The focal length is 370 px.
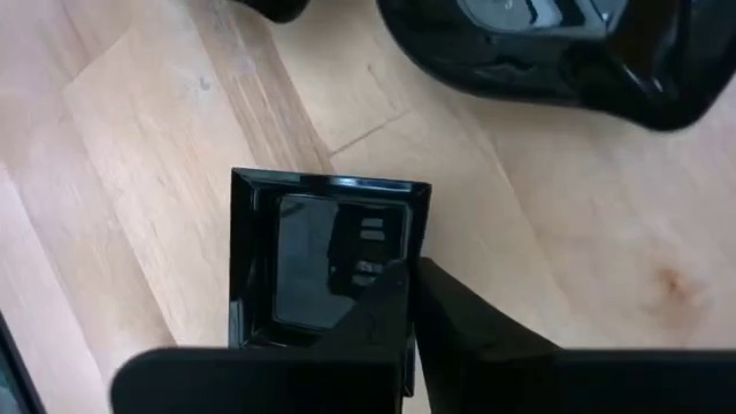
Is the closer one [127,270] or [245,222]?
[245,222]

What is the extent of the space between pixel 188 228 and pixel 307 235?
6.0 centimetres

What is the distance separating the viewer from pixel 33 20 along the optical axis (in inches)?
6.02

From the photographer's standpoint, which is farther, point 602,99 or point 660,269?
point 660,269

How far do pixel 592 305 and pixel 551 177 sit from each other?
38 mm

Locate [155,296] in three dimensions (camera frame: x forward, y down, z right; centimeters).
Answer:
(15.1, 3.6, -8.8)

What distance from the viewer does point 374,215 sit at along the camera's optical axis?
105 millimetres

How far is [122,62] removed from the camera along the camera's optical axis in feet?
0.47

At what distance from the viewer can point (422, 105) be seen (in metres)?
0.11

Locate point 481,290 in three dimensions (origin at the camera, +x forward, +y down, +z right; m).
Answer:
(0.112, 0.025, 0.034)

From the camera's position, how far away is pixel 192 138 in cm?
13.7

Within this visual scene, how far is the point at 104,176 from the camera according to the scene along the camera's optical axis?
15.2 cm

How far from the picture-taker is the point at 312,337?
0.12 metres

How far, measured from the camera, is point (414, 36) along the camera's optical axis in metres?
0.08

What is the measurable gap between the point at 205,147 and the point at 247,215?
0.04 meters

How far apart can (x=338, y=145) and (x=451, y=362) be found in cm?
7.5

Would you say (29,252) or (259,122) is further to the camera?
(29,252)

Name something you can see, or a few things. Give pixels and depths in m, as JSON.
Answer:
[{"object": "larger rounded plate", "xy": [552, 46], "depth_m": 0.073}, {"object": "square plate", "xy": [311, 265], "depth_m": 0.113}]
